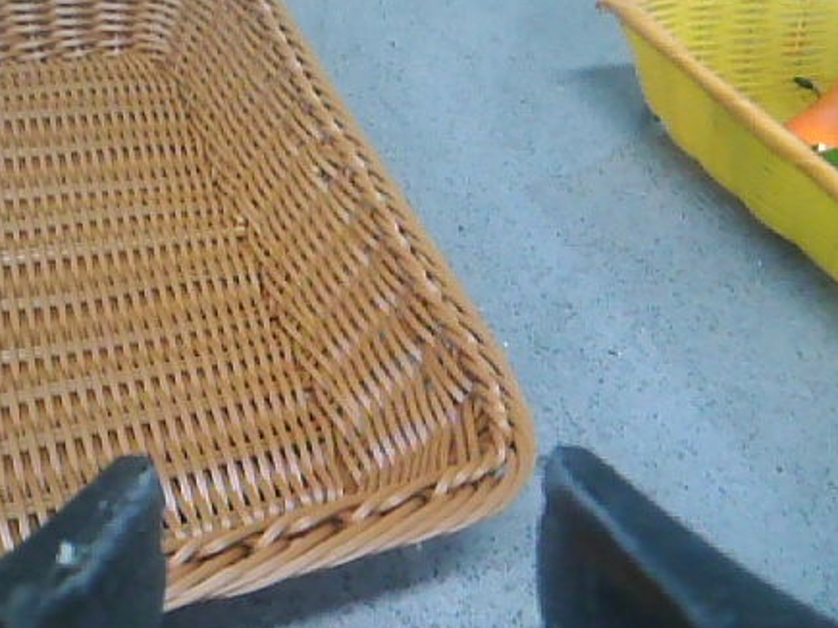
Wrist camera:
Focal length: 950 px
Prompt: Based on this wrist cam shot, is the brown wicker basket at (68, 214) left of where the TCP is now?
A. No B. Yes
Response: B

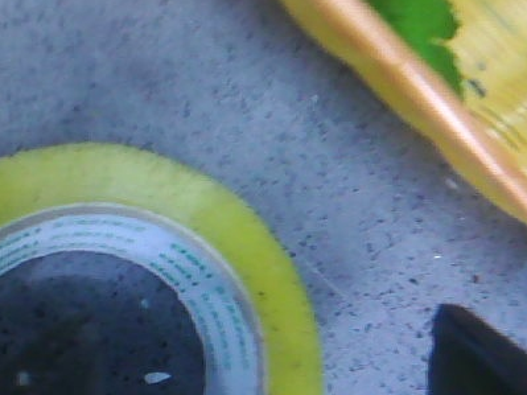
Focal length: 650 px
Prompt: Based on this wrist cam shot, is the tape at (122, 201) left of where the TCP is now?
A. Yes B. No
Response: A

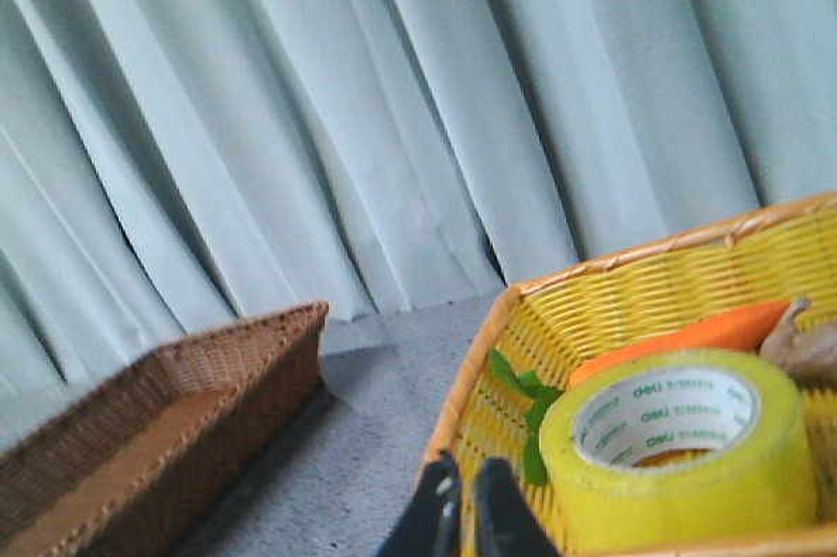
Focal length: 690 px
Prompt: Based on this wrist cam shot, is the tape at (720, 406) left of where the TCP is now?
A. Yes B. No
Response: B

